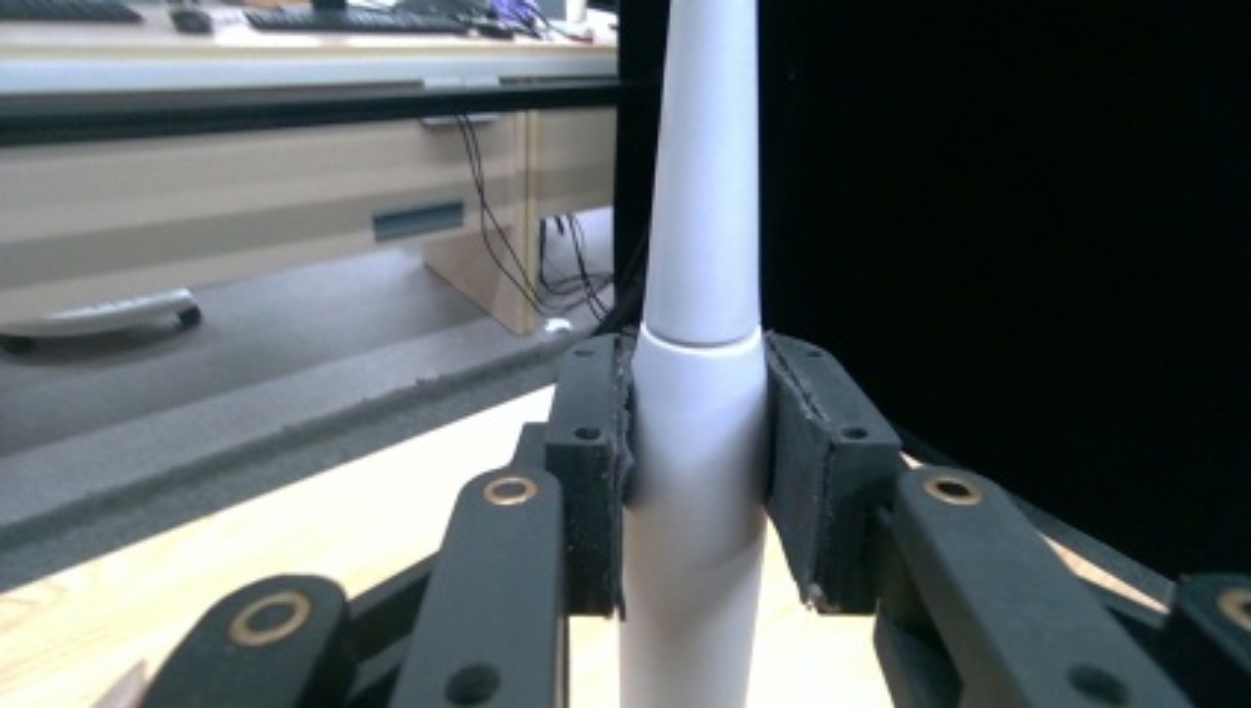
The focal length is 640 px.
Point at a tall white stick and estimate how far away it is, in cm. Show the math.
Pixel: (691, 511)
Opposite edges: (637, 352), (761, 356)
Span in pixels = sqrt((761 - 637)**2 + (356 - 352)**2) = 124 px
True span ~ 1.8 cm
Depth = focal length * true span / span in pixels = 640 * 1.8 / 124 = 9.3 cm
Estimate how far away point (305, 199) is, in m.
1.241
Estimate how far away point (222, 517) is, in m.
0.388
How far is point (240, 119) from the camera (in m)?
0.993
